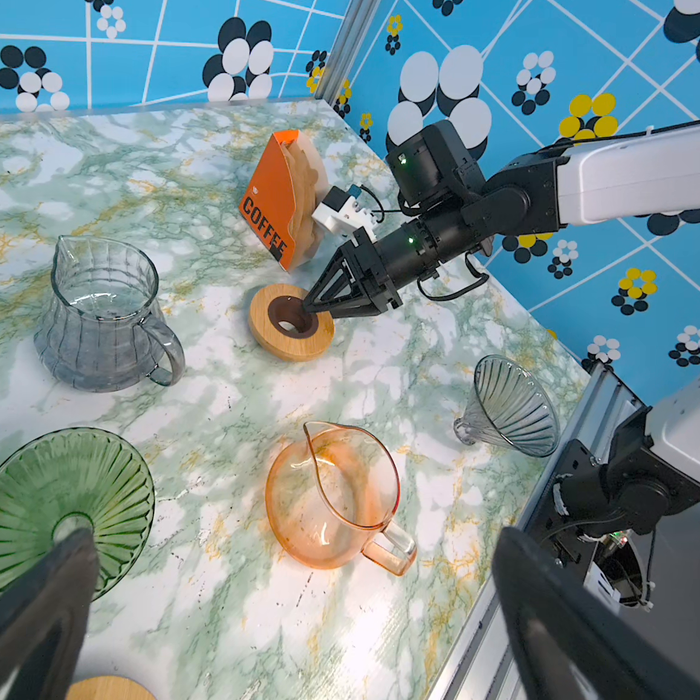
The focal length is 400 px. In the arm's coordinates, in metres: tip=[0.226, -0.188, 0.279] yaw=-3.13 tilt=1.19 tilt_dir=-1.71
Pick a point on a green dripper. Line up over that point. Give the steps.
Green dripper: pixel (64, 500)
Where the gripper would land: (150, 636)
Gap right in the image ~ -0.077 m
Gap up in the image ~ 0.071 m
Image right, in the arm's axes = (cos(yaw), sin(yaw)) = (cos(-3.13), sin(-3.13)) = (-1.000, -0.012)
Image up, in the arm's axes = (-sin(yaw), cos(yaw)) = (0.012, -1.000)
Move = gap right * image right + gap up * image up = -0.077 * (-1.000, -0.012) + 0.071 * (0.012, -1.000) = (0.078, -0.070) m
Target = tip + move = (0.226, -0.188) + (0.078, -0.070) = (0.304, -0.258) m
Distance to move = sqrt(0.078**2 + (-0.070)**2) = 0.105 m
Already lined up (within 0.02 m)? 0.105 >= 0.02, so no
